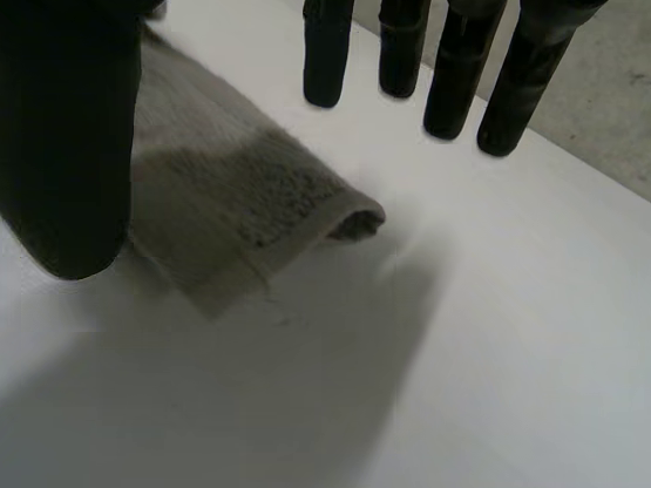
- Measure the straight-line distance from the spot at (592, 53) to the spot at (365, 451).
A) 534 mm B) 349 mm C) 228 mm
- A
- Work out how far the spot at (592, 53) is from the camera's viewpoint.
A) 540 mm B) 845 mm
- A
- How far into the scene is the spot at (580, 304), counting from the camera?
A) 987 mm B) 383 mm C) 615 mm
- B
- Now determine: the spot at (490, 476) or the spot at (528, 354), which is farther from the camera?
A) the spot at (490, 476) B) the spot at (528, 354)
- B
